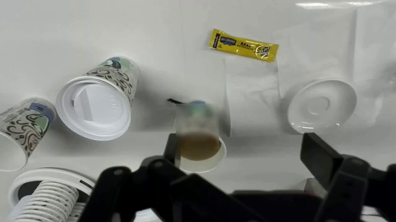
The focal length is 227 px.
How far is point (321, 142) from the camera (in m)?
0.14
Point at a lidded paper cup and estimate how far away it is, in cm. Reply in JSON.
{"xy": [102, 108], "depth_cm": 29.8}
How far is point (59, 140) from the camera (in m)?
0.48
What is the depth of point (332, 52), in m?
0.37
